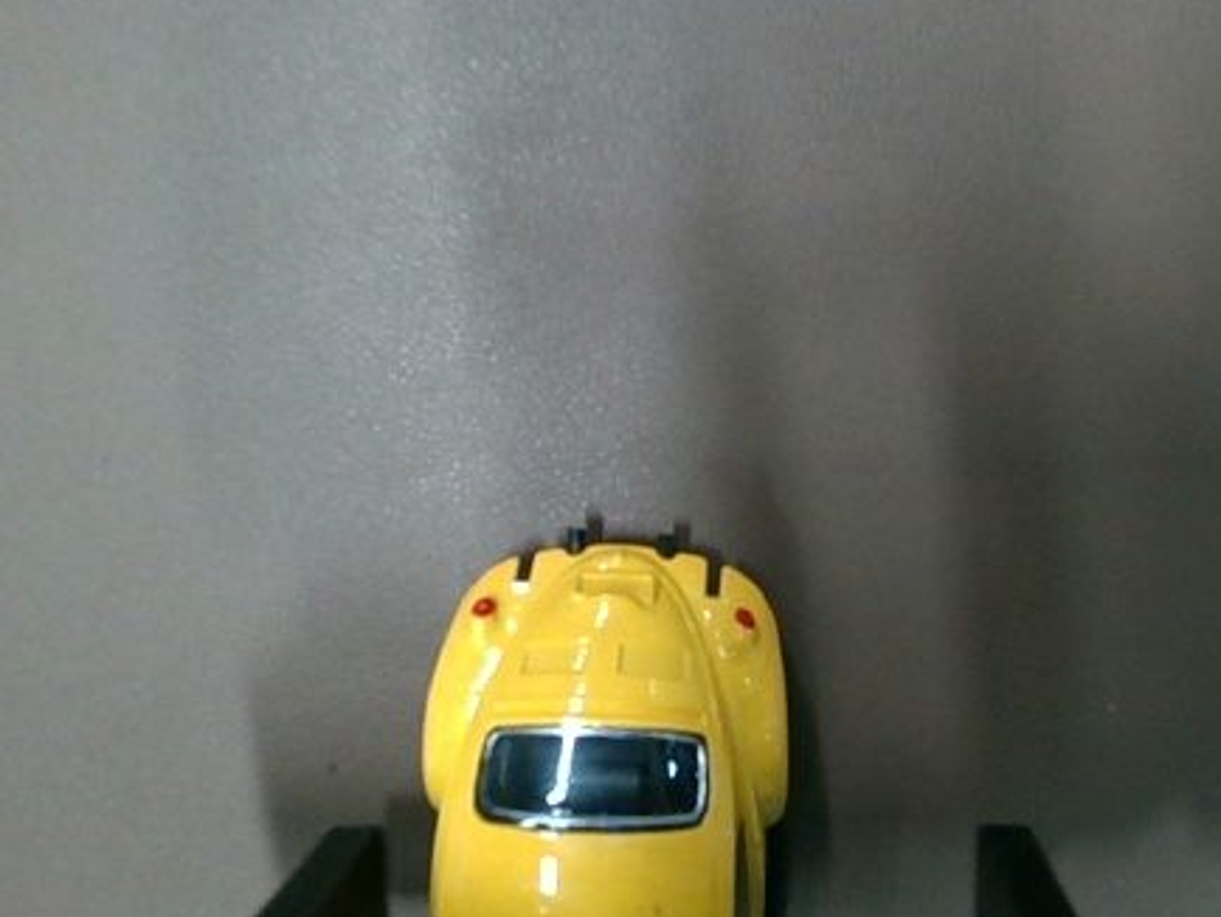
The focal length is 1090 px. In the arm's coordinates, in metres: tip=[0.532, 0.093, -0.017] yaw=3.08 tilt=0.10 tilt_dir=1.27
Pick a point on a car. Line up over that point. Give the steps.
Car: at (597, 850)
Going straight down, the gripper lands at: (683, 854)
Gap right in the image: about -0.005 m
Gap up in the image: about 0.028 m
Image right, in the arm's axes = (cos(yaw), sin(yaw)) = (cos(3.08), sin(3.08)) = (-0.998, 0.062)
Image up, in the arm's axes = (-sin(yaw), cos(yaw)) = (-0.062, -0.998)
Move = gap right * image right + gap up * image up = -0.005 * (-0.998, 0.062) + 0.028 * (-0.062, -0.998) = (0.003, -0.028) m
Goal = tip + move = (0.532, 0.093) + (0.003, -0.028) = (0.535, 0.065) m
Distance to move = sqrt(0.003^2 + (-0.028)^2) = 0.028 m
Lined up already (within 0.02 m)? 0.028 >= 0.02, so no
